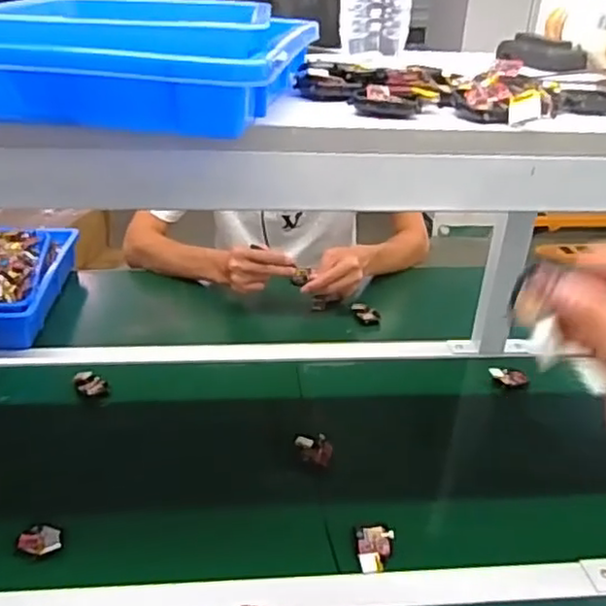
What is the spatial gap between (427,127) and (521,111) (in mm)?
61

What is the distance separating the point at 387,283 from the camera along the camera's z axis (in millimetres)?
1238

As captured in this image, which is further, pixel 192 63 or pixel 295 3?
pixel 295 3

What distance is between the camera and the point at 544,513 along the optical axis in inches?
42.94

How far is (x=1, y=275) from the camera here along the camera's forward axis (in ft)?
3.073

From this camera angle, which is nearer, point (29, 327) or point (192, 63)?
point (192, 63)

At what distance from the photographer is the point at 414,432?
1093 millimetres

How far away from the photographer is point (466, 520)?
1.145m

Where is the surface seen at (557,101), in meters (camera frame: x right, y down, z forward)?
(0.180, -0.141, 0.484)

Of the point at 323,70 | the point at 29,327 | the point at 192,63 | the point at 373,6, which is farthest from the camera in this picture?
the point at 29,327

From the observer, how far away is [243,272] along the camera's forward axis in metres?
1.026

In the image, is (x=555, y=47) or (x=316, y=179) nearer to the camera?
(x=316, y=179)

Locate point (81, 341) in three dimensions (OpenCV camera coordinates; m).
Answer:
(-0.373, 0.067, 1.096)

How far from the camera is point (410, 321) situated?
1.236 meters

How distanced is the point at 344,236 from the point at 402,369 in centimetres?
40.9

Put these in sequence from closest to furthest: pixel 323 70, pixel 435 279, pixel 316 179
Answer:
pixel 316 179 → pixel 323 70 → pixel 435 279

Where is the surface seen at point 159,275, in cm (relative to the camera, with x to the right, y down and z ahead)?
(-25.9, -4.7, 118.7)

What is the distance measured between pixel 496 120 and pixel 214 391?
52.7cm

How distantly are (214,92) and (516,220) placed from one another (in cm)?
62.4

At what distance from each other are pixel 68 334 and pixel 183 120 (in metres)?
0.806

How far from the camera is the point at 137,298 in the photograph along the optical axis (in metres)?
1.163

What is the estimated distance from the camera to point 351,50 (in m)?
0.692

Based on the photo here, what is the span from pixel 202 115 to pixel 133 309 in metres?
0.825
